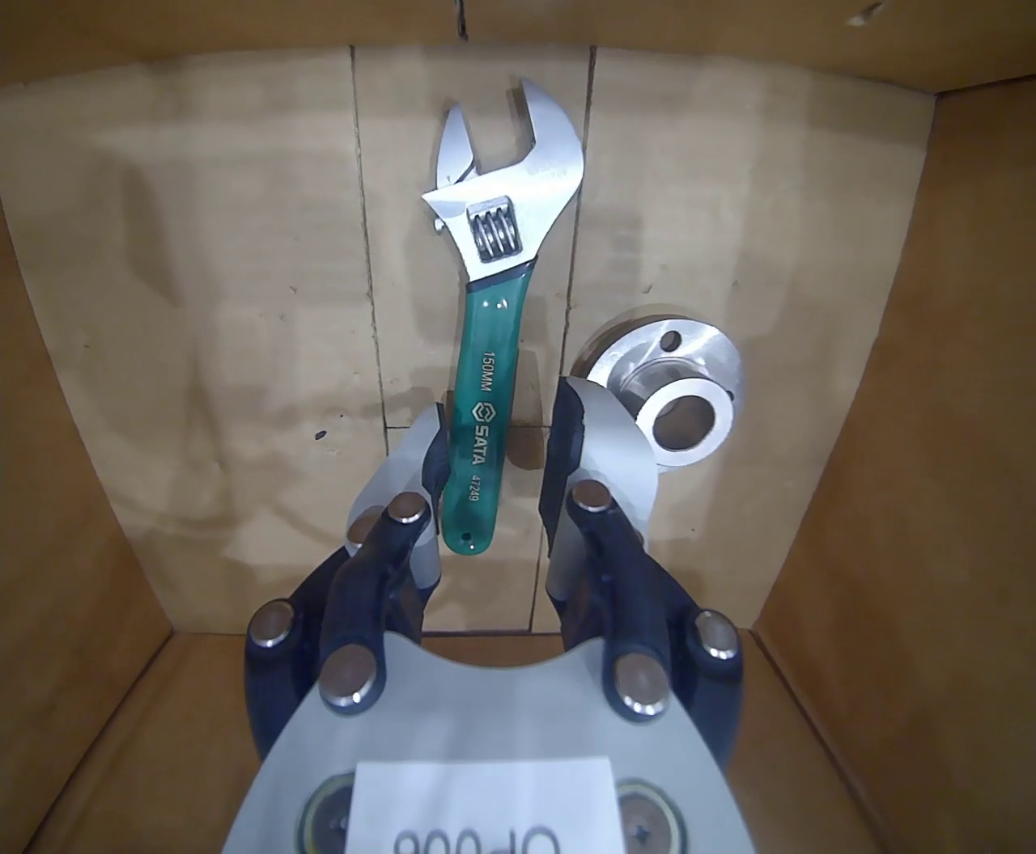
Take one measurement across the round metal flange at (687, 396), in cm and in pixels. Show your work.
True size: about 5.0 cm
Opposite edges: (623, 324), (725, 438)
Size in the image = sqrt((725 - 623)^2 + (438 - 324)^2) = 153 px
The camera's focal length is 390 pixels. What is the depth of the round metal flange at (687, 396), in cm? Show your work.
Depth = focal length * true size / size in the image = 390 * 5.0 / 153 = 12.7 cm
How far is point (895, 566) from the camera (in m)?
0.118
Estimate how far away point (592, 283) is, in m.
0.119
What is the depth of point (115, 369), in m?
0.124
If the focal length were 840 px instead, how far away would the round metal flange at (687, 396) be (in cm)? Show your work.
Depth = focal length * true size / size in the image = 840 * 5.0 / 153 = 27.5 cm
